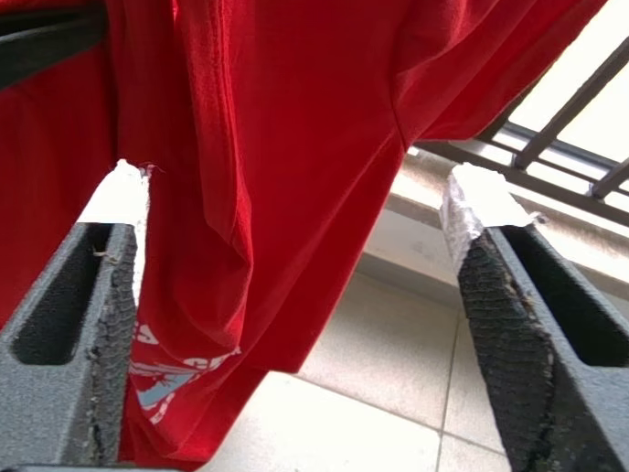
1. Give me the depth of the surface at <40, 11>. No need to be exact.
174 mm or so.
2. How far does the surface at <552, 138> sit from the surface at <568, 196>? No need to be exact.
112 mm or so.
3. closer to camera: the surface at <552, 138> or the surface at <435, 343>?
the surface at <552, 138>
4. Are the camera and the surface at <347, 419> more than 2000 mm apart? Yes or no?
no
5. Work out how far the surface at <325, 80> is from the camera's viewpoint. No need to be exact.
Close to 200 mm.
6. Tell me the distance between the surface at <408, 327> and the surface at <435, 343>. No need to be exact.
The distance is about 56 mm.
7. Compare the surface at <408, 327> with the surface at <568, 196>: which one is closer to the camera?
The nearer one is the surface at <568, 196>.
